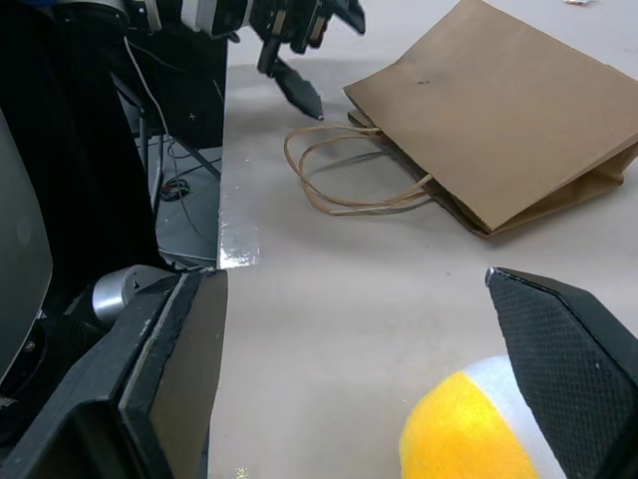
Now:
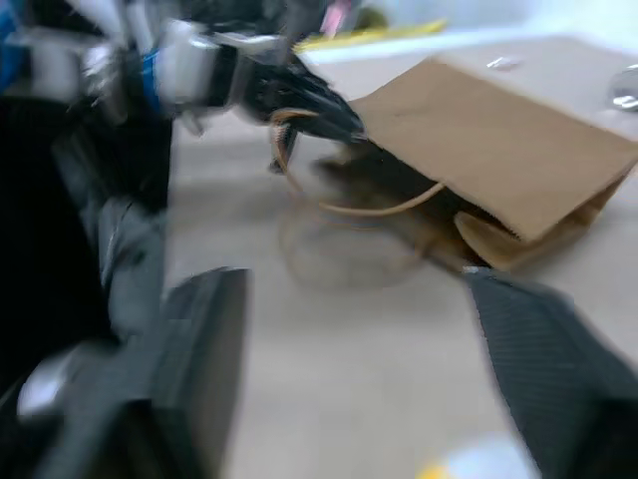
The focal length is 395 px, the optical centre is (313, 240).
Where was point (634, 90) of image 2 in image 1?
out of view
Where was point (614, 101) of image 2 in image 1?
out of view
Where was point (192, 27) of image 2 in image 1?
out of view
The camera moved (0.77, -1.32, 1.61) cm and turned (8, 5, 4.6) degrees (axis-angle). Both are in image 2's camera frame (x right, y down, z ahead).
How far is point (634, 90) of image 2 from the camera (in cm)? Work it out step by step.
Match in image 1: out of view, so can't triangulate
Estimated depth ≈ 46.1 cm
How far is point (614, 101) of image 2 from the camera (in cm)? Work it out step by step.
Match in image 1: out of view, so can't triangulate
Estimated depth ≈ 47.8 cm
